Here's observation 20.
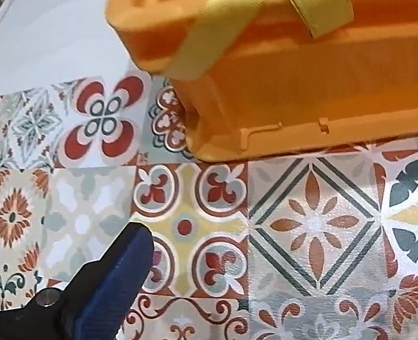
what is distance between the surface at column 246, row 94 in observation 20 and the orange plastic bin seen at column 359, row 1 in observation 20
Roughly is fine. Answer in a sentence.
Between the surface at column 246, row 94 in observation 20 and the orange plastic bin seen at column 359, row 1 in observation 20, the distance is 9 cm.
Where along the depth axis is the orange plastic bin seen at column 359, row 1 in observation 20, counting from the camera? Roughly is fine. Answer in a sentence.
The distance from the camera to the orange plastic bin seen at column 359, row 1 in observation 20 is 12 cm.
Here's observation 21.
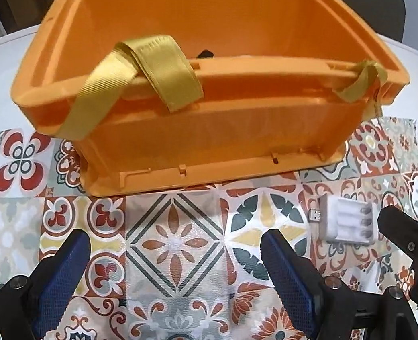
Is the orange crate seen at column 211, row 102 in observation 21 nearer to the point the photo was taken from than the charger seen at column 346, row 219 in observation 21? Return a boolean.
True
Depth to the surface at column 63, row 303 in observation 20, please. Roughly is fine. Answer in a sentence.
In camera coordinates, the surface at column 63, row 303 in observation 20 has a depth of 8 cm.
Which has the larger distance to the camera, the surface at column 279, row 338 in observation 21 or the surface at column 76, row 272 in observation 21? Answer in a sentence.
From the camera's viewpoint, the farther of the surface at column 279, row 338 in observation 21 and the surface at column 76, row 272 in observation 21 is the surface at column 279, row 338 in observation 21.
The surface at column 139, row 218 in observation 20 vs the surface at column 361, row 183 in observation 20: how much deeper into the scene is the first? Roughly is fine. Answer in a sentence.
The extra depth of the surface at column 139, row 218 in observation 20 over the surface at column 361, row 183 in observation 20 is 4 cm.
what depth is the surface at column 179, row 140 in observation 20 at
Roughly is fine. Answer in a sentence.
The distance between the lens and the surface at column 179, row 140 in observation 20 is 28 cm.
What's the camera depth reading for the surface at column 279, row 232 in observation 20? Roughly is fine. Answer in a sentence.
From where the picture was taken, the surface at column 279, row 232 in observation 20 is about 23 cm away.
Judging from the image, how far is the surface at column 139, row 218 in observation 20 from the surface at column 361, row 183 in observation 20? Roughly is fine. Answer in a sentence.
The real-world distance between the surface at column 139, row 218 in observation 20 and the surface at column 361, row 183 in observation 20 is approximately 17 cm.
